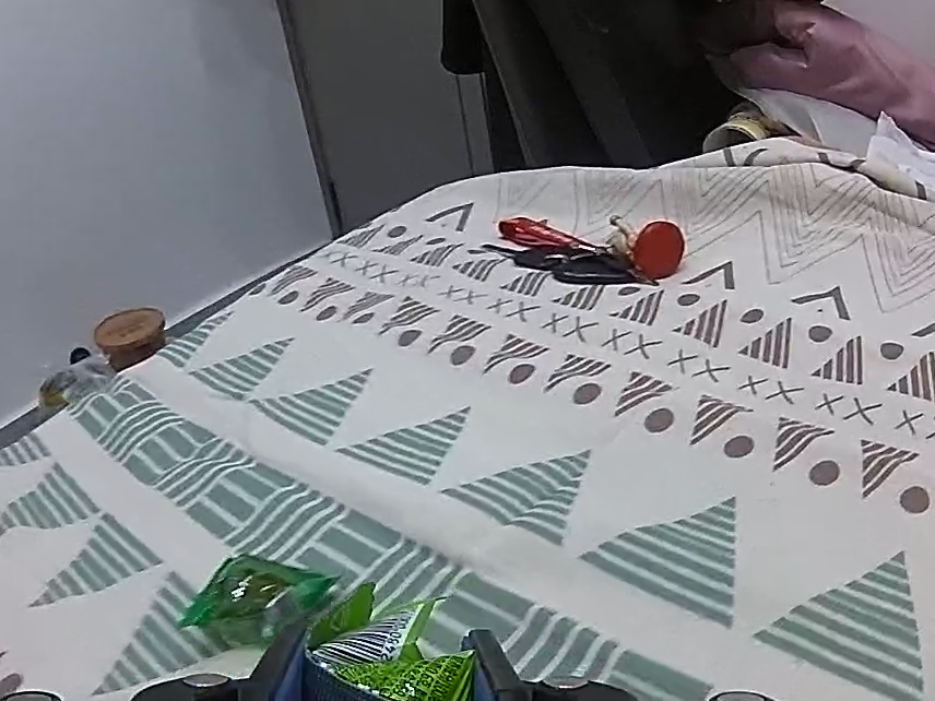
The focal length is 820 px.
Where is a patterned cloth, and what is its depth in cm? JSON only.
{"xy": [897, 470], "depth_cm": 32.6}
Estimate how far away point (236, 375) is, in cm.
55.2
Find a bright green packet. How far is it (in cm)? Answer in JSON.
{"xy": [253, 597], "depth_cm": 33.7}
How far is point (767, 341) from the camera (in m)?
0.443
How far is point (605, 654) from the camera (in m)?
0.293
